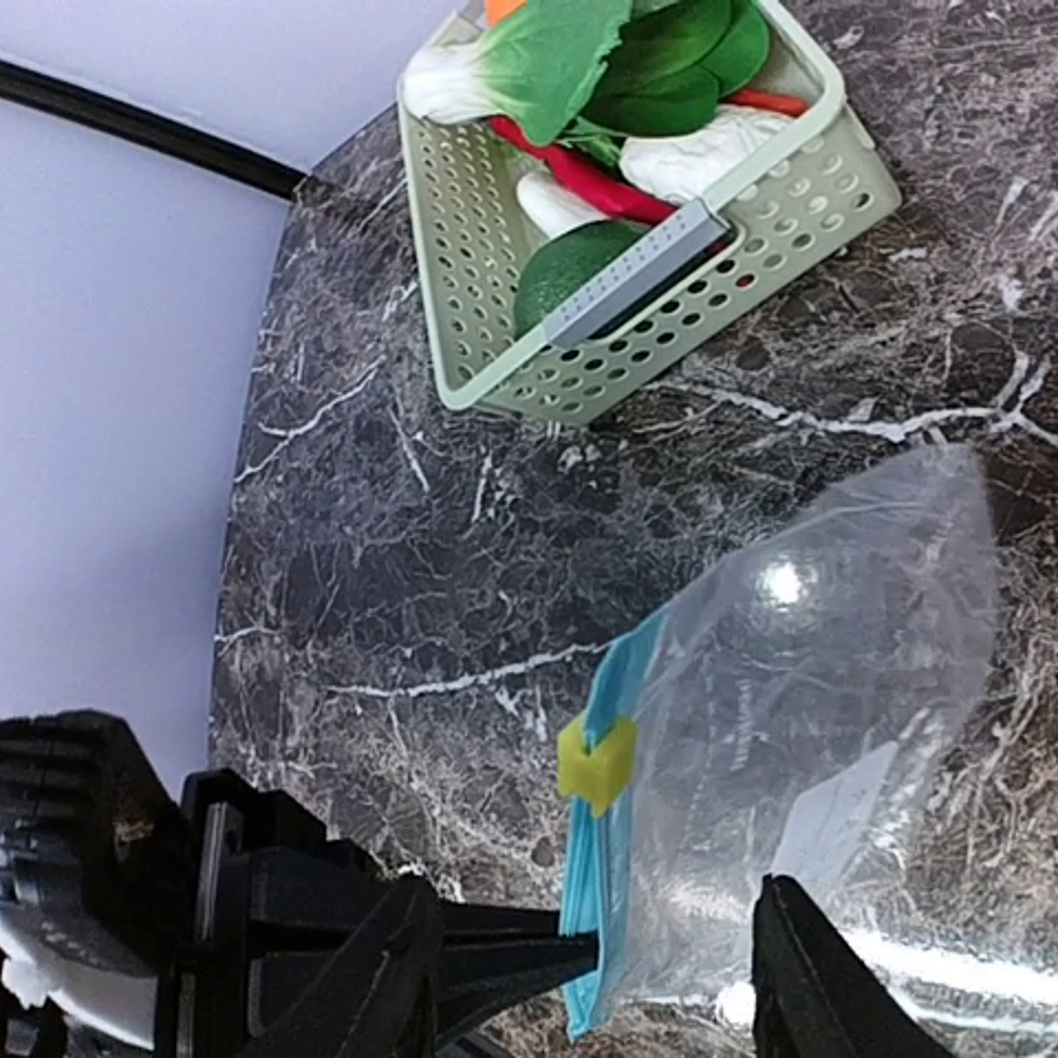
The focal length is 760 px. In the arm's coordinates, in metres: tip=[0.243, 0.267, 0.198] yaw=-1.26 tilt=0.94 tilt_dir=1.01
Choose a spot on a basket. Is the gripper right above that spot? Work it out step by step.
Basket: pixel (818, 186)
Spot straight below the gripper: (960, 769)
Error right in the picture ≈ -0.014 m
Error up in the picture ≈ 0.207 m
Picture right, in the arm's axes = (cos(yaw), sin(yaw)) = (cos(-1.26), sin(-1.26)) = (0.306, -0.952)
Picture up, in the arm's axes = (-sin(yaw), cos(yaw)) = (0.952, 0.306)
Move = error right * picture right + error up * picture up = -0.014 * (0.306, -0.952) + 0.207 * (0.952, 0.306) = (0.193, 0.077) m
Goal = tip + move = (0.243, 0.267) + (0.193, 0.077) = (0.436, 0.344) m
Distance to move = sqrt(0.193^2 + 0.077^2) = 0.208 m
Lined up (within 0.02 m)? 0.208 >= 0.02, so no
